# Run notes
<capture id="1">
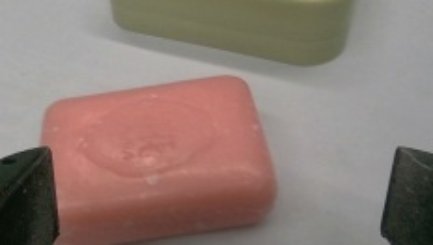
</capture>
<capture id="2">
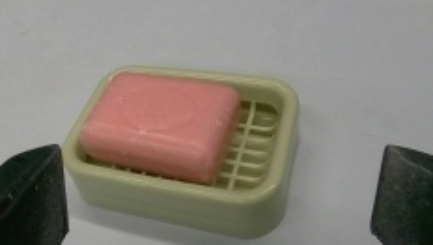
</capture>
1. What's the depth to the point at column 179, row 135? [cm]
20.0 centimetres
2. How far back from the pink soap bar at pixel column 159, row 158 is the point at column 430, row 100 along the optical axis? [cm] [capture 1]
5.0 centimetres
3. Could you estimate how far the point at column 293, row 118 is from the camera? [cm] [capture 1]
17.3 centimetres
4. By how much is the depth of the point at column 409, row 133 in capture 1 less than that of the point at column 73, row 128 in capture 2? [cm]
6.1 centimetres
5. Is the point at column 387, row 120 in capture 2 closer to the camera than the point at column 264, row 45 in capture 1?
No
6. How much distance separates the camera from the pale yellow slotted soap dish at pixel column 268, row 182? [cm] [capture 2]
19.2 centimetres
